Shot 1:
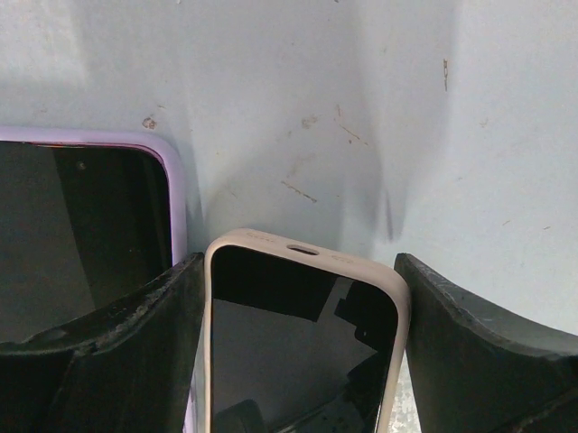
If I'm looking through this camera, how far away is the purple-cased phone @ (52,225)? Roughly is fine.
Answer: 13 cm
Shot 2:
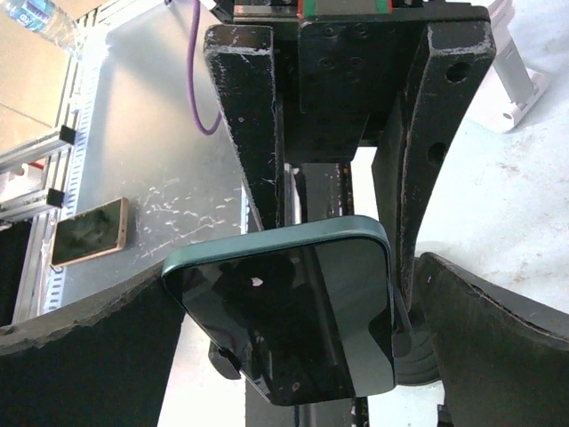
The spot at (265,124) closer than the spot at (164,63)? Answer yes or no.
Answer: yes
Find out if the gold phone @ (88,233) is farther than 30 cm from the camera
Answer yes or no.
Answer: yes
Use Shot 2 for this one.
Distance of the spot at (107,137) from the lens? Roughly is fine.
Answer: 67 cm
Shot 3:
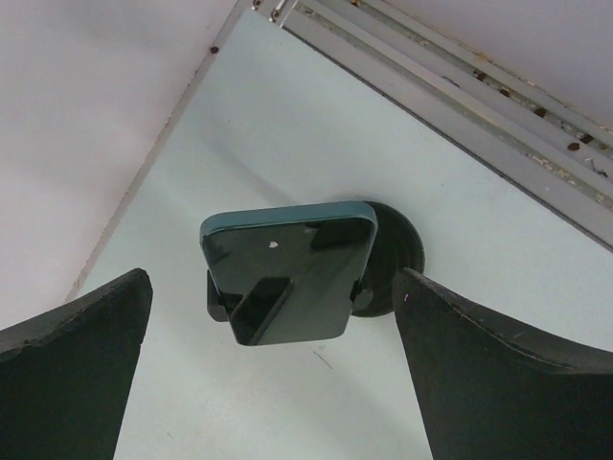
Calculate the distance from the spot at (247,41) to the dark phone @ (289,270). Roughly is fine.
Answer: 36 cm
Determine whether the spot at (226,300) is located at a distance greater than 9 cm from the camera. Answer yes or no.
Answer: yes
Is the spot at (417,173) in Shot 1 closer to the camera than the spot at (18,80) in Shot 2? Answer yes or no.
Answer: yes
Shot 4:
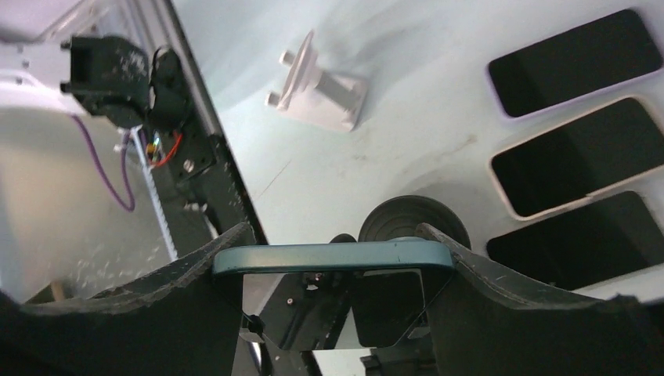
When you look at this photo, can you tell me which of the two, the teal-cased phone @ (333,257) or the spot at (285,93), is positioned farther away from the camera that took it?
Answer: the spot at (285,93)
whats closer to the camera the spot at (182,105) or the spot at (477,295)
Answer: the spot at (477,295)
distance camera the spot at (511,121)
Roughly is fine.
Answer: 35 cm
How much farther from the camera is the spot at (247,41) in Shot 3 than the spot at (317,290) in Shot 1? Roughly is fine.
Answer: 33 cm
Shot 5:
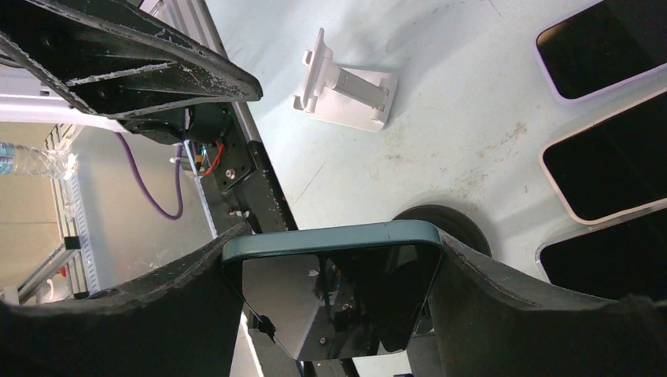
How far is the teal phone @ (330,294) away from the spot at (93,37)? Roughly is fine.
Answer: 14 cm
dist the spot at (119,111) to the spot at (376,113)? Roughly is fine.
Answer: 25 cm
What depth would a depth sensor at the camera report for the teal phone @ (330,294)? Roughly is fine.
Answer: 12 cm
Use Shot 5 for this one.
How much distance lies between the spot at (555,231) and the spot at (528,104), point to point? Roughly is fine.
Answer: 12 cm
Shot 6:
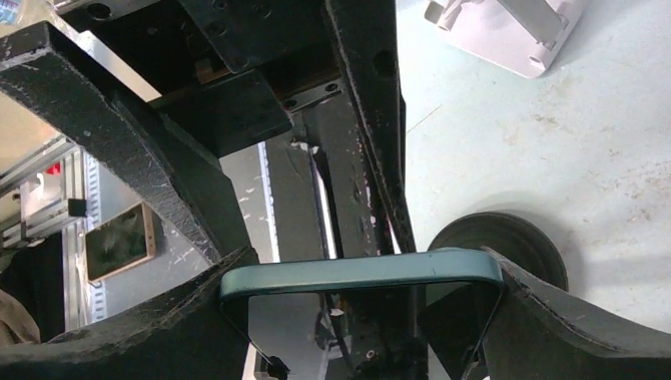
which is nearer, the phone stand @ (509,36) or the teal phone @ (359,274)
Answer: the teal phone
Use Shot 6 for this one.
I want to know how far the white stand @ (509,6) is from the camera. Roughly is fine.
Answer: 28 cm
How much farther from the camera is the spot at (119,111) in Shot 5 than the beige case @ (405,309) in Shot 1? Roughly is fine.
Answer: 4 cm
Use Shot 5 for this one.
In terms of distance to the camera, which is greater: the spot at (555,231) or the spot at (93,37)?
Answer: the spot at (555,231)
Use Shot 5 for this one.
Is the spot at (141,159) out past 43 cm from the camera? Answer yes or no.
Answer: yes
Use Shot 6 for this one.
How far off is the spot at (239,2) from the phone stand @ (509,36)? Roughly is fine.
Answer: 27 cm
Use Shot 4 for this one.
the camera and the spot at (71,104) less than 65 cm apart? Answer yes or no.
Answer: yes
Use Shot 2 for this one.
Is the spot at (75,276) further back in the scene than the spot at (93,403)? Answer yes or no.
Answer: yes
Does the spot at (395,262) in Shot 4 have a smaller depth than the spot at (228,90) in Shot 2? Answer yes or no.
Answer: yes
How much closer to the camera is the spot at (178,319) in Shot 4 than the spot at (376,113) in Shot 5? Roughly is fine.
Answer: 28 cm
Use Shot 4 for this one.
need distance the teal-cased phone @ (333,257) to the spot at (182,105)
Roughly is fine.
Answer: 44 cm
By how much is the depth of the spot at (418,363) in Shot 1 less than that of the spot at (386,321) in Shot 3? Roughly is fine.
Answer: 29 cm
